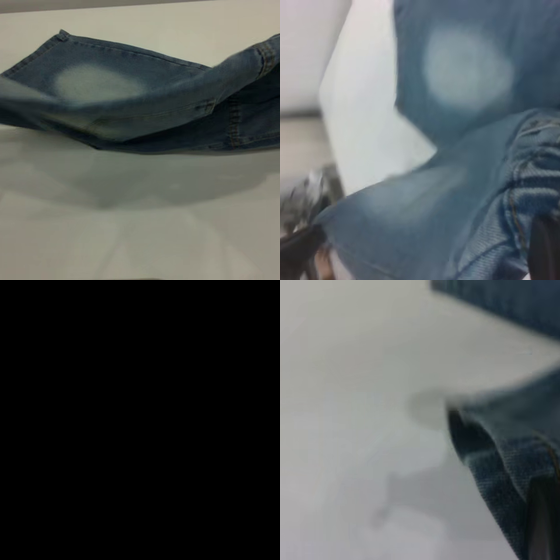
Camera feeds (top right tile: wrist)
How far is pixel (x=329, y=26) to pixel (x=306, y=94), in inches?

Approx. 12.5 inches

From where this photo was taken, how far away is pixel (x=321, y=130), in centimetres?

Approx. 117.6 centimetres

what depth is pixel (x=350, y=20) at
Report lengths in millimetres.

Approx. 717 millimetres

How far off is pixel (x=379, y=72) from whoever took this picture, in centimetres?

Approx. 62.4 centimetres

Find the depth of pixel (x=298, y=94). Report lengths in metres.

Approx. 1.070 metres

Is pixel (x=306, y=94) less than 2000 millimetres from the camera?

Yes

